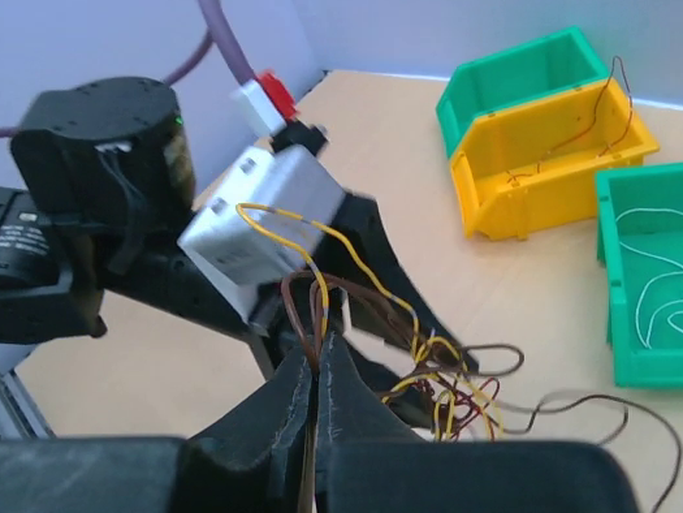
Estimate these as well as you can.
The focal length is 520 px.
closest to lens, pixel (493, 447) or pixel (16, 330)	Pixel (493, 447).
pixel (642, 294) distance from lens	42.9 centimetres.
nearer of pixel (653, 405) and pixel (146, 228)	Pixel (146, 228).
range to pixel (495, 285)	50.2 centimetres.
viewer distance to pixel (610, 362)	41.2 centimetres.
